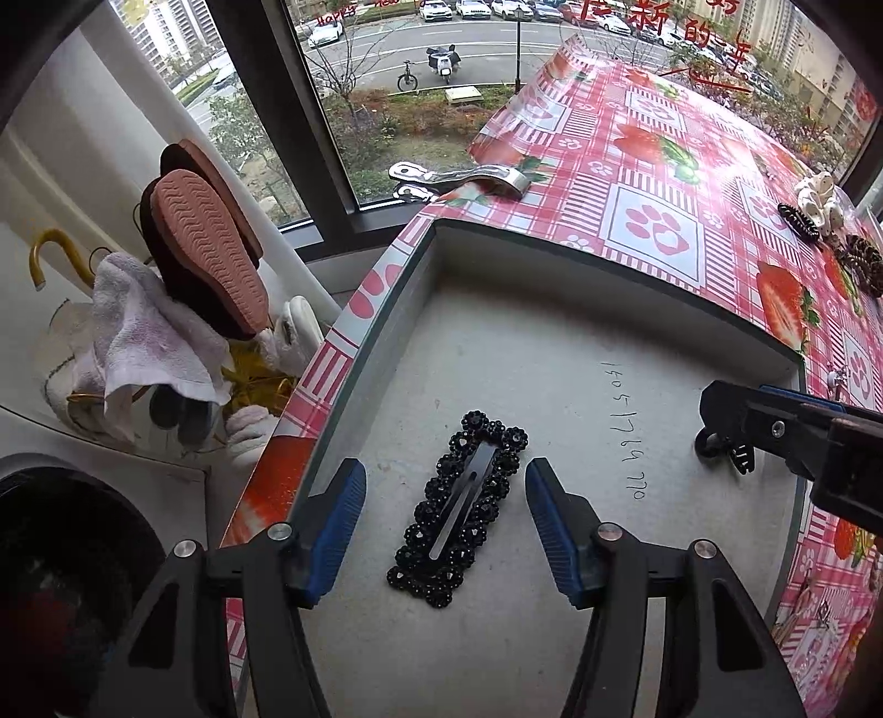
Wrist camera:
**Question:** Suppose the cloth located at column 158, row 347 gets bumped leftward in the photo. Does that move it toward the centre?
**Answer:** No.

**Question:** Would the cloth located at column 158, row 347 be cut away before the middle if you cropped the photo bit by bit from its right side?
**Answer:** No.

